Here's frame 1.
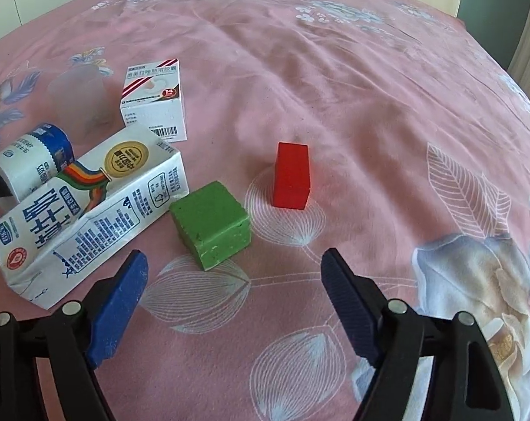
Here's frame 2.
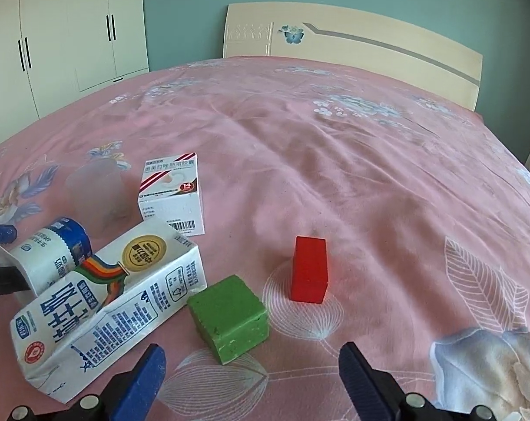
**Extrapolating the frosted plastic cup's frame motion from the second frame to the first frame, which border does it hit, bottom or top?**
Top

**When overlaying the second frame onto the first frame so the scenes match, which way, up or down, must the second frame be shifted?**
Up

